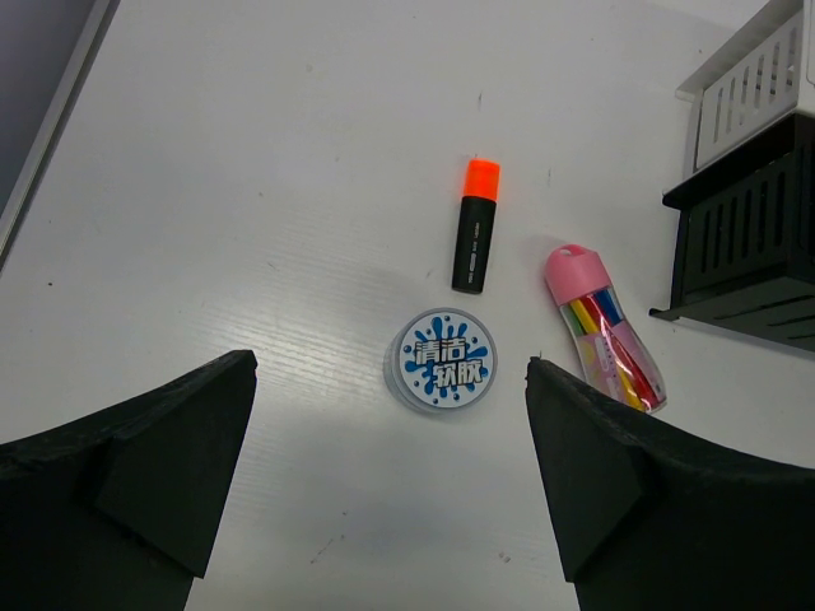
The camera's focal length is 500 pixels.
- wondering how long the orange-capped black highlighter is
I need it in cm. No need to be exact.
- 10 cm
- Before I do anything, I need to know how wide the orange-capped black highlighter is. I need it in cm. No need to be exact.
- 3 cm
